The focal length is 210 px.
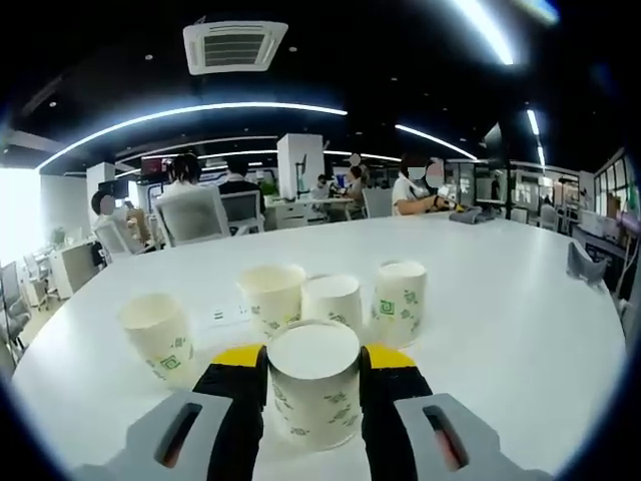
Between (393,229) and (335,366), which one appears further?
(393,229)

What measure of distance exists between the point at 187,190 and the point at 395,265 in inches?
46.50

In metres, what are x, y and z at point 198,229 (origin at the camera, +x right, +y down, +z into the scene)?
(-0.720, -0.127, 1.128)

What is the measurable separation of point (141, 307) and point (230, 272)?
29.6cm

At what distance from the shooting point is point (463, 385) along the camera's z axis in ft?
0.45

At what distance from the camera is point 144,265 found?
1.725 feet

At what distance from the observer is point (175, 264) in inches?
20.60

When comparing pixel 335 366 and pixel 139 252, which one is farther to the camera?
pixel 139 252

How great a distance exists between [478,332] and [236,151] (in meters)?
5.96

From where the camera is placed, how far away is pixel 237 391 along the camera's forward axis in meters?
0.07

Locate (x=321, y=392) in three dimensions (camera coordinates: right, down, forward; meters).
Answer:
(0.001, 0.068, 0.087)

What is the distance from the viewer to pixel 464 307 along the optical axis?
10.39 inches

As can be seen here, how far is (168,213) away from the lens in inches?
39.57

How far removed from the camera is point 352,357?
9.5 cm

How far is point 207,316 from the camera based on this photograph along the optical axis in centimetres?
28.2

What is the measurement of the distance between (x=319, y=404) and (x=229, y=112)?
462.0 centimetres

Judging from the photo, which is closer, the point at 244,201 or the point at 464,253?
the point at 464,253
